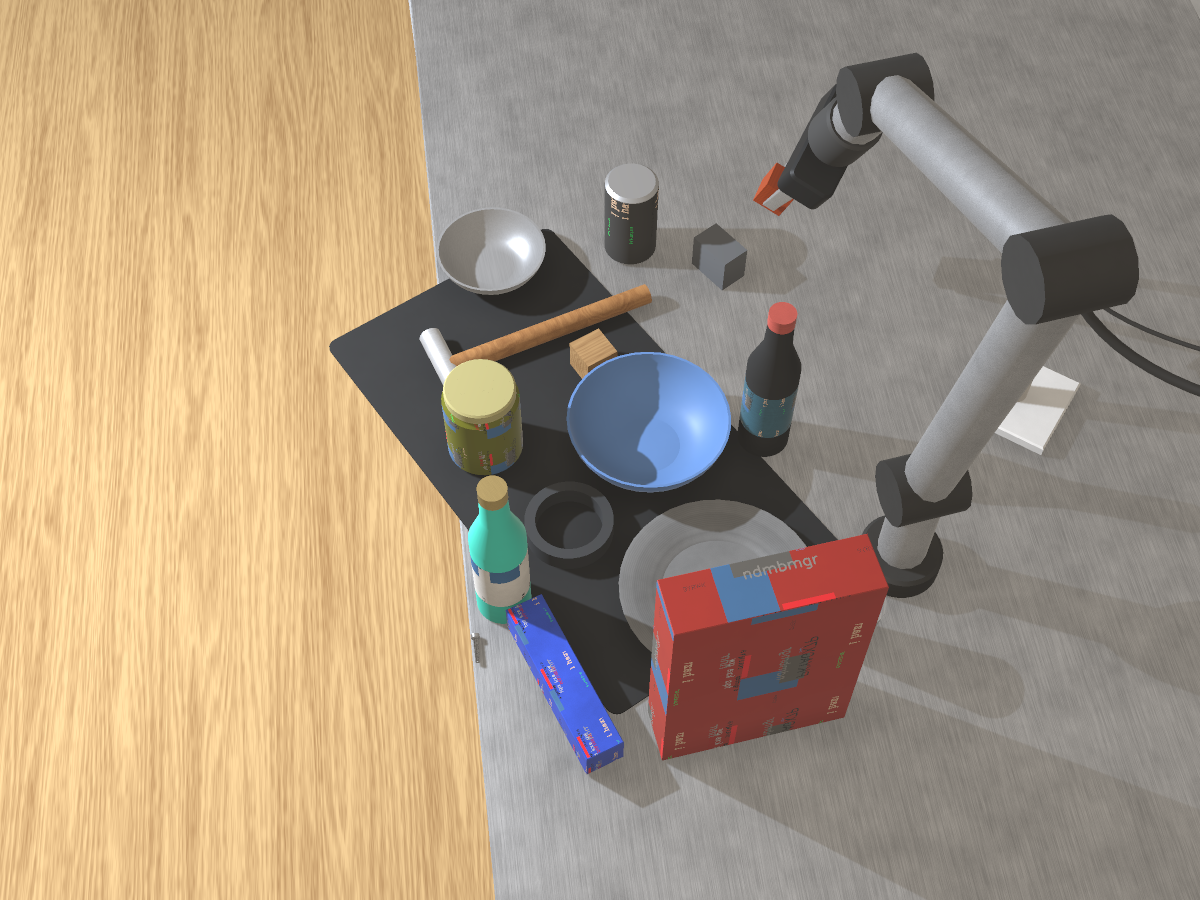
The depth of the can located at (631, 213) is 1.84 meters.
Measured from the camera, the bottle located at (498, 552) is 1.52 meters away.
Taking depth into account, the can located at (631, 213) and the box located at (565, 684) are 0.60 meters apart.
